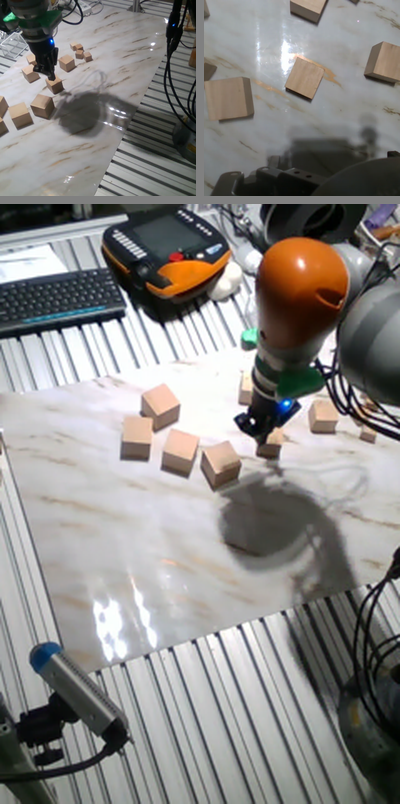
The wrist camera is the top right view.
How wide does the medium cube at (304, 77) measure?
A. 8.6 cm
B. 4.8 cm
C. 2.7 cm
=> B
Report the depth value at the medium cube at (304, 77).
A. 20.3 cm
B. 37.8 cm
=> B
